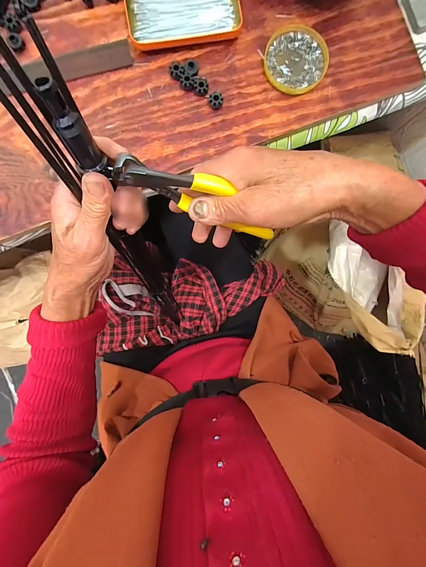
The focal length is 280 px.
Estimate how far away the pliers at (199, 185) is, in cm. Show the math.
Edges: (112, 172), (273, 233)
Actual span across the view ≈ 15.0 cm
Apparent span = sqrt((273 - 112)^2 + (233 - 172)^2) = 172 px
Distance = focal length * actual span / apparent span = 280 * 15.0 / 172 = 24.4 cm
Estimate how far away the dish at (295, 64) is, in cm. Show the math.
Edges: (295, 24), (295, 95)
Actual span across the view ≈ 9.4 cm
Apparent span = 95 - 24 = 71 px
Distance = focal length * actual span / apparent span = 280 * 9.4 / 71 = 37.1 cm
